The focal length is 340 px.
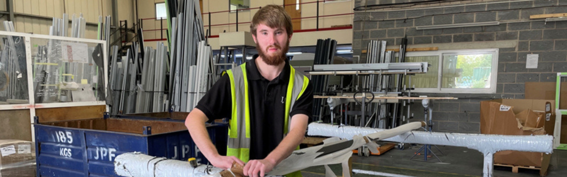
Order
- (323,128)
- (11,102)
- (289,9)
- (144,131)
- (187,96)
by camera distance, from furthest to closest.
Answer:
(289,9) > (187,96) > (11,102) > (323,128) > (144,131)

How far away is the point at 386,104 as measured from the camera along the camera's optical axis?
6.52 meters

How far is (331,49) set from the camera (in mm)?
7387

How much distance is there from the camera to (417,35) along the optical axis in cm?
680

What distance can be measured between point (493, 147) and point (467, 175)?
2.62m

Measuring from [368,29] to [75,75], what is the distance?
5431 mm

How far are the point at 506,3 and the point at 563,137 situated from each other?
8.23 ft

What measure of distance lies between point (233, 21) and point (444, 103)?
25.3 feet

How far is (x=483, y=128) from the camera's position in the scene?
15.0 feet

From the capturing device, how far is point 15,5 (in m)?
10.4

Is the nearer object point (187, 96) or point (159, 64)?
point (187, 96)

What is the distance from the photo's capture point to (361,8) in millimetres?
7270

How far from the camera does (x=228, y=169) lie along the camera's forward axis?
104 cm

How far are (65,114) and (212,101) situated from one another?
11.1 feet

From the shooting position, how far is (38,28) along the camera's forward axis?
11.1 m

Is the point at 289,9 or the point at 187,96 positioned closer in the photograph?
the point at 187,96

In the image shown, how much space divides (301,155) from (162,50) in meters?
5.79

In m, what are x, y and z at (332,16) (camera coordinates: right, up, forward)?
(1.47, 2.16, 10.38)

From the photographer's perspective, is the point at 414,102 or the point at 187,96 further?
the point at 414,102

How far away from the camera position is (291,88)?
4.39ft

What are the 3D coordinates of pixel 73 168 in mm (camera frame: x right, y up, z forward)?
(-1586, -605, 2604)

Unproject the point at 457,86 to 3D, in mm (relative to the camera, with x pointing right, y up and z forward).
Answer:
(3399, 32, 6703)

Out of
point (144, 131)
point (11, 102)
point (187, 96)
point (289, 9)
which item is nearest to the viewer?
point (144, 131)
